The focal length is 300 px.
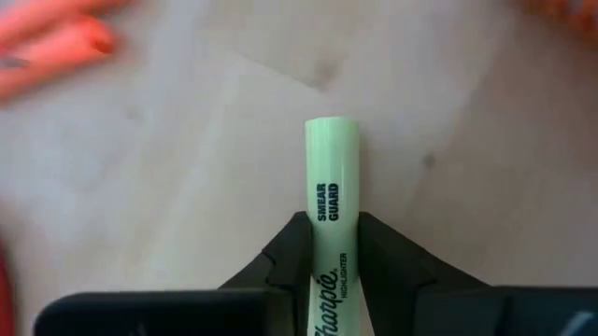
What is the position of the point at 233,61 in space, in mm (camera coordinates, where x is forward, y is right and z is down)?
(136, -31, -50)

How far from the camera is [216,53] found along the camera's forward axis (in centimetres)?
13.8

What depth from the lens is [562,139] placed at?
0.097m

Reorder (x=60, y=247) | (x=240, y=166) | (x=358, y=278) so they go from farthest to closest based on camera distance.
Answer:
(x=60, y=247) > (x=240, y=166) > (x=358, y=278)

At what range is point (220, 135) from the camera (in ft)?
0.451

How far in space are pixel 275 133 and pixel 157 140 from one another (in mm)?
63

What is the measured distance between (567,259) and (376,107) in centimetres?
8.1

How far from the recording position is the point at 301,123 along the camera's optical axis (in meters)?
0.125

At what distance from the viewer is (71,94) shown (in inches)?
6.60

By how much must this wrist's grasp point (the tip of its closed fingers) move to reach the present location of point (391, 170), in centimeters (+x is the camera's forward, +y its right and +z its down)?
(0.4, 2.4, -2.0)

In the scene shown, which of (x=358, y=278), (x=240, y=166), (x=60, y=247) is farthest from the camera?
(x=60, y=247)

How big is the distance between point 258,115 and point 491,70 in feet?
0.293

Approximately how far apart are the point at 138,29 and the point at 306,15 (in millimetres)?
90

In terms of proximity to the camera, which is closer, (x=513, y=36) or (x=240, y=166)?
(x=513, y=36)

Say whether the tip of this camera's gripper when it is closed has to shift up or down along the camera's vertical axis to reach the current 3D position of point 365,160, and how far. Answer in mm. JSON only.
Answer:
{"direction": "up", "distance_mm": 23}

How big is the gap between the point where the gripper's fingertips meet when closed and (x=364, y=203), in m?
0.017

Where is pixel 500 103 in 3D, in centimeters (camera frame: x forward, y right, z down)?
(10.3, 6.8, -2.3)

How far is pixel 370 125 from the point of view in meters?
0.116

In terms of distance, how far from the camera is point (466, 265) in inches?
4.15

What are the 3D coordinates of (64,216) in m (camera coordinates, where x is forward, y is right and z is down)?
(0.169, -0.133, 0.025)

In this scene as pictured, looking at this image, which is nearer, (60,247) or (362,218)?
(362,218)

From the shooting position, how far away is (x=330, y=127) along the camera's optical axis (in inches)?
3.77

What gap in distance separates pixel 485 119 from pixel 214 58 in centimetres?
11.5

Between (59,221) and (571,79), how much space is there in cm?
24.3

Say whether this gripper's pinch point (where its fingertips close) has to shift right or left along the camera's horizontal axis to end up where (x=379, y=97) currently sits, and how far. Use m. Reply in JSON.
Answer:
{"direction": "right", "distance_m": 0.020}

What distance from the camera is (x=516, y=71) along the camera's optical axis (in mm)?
101

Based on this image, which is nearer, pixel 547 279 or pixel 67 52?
pixel 547 279
